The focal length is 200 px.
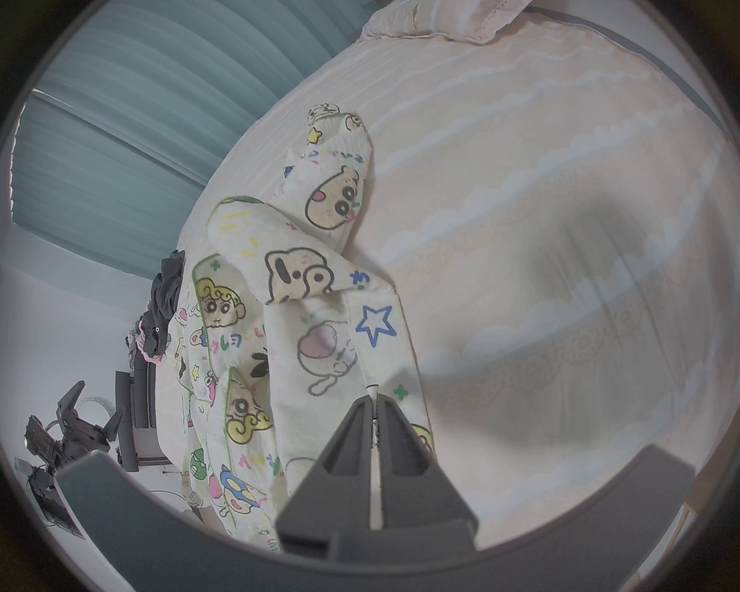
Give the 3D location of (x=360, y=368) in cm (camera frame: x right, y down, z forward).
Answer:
(-0.5, 3.8, 10.2)

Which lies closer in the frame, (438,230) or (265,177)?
(438,230)

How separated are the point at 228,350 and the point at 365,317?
10.6 centimetres

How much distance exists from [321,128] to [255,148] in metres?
0.457

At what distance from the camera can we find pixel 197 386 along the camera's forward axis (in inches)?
8.08

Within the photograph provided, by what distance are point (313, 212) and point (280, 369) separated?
0.322 feet

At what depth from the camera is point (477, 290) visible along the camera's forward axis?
9.3 cm

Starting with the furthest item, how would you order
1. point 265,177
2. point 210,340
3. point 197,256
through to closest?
point 197,256, point 265,177, point 210,340

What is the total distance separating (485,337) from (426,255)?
5.4 cm

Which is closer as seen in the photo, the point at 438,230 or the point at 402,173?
the point at 438,230

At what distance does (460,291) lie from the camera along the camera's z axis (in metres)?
0.097

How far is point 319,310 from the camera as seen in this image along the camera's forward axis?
0.112 m

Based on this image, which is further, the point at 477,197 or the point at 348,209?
the point at 348,209

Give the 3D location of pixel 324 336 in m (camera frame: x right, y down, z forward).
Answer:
(-0.025, 0.023, 0.109)

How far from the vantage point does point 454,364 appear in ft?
0.290

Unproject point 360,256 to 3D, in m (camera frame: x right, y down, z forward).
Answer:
(-0.007, -0.028, 0.136)

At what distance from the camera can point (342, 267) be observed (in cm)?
10.6

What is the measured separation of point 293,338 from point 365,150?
0.168 meters

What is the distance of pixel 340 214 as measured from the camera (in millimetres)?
131

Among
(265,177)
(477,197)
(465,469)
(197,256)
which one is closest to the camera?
(465,469)

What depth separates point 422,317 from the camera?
0.102 m

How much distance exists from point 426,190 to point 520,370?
0.383 feet

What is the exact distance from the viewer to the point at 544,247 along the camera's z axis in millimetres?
78
